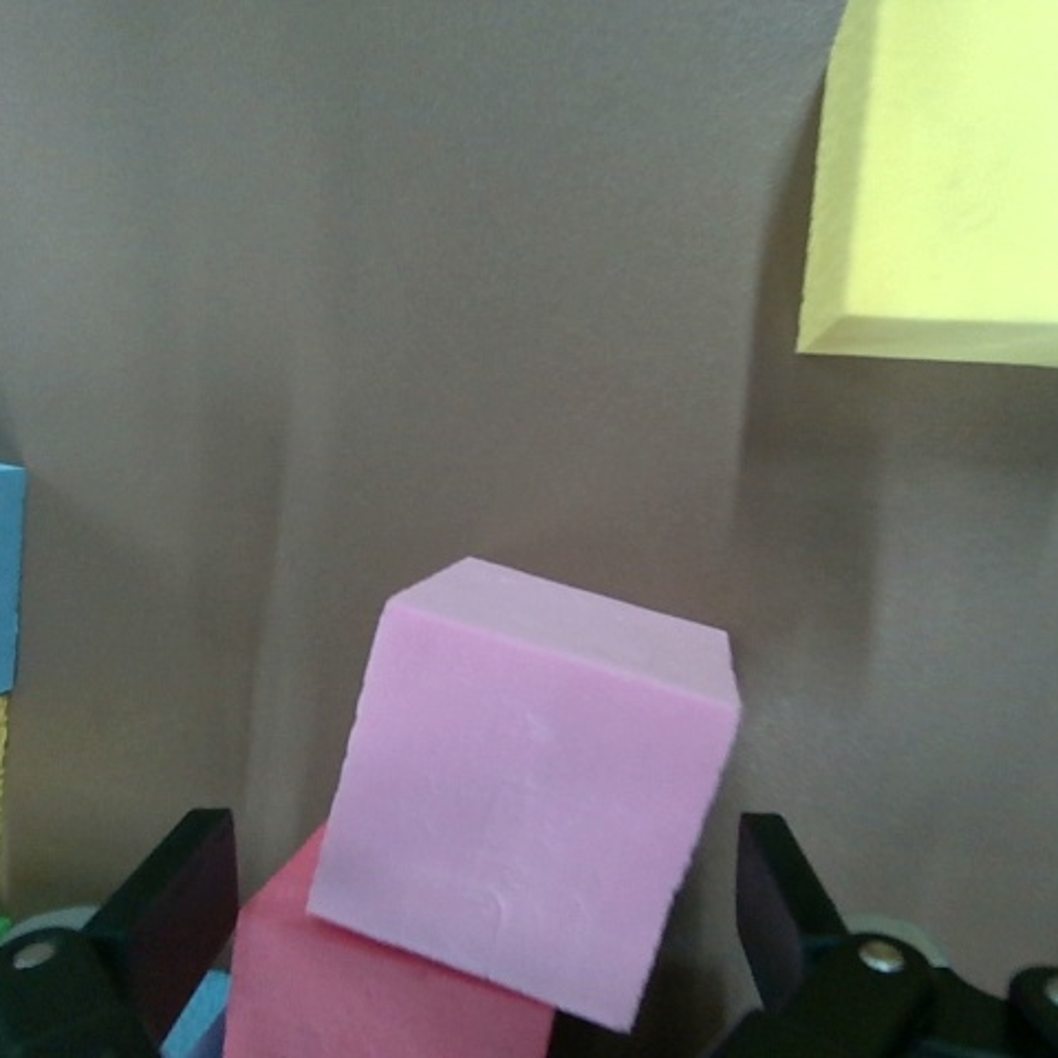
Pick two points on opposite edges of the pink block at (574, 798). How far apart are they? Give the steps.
Physical size ≈ 5.8 cm
Opposite edges: (355, 725), (696, 839)
Size in pixels = sqrt((696 - 355)^2 + (839 - 725)^2) = 360 px
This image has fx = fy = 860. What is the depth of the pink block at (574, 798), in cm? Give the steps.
Distance = focal length * physical size / size in pixels = 860 * 5.8 / 360 = 13.9 cm
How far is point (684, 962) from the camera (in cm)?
20.2
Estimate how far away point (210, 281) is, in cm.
20.3
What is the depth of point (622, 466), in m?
0.19
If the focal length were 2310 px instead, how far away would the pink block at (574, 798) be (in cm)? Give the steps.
Distance = focal length * physical size / size in pixels = 2310 * 5.8 / 360 = 37.2 cm
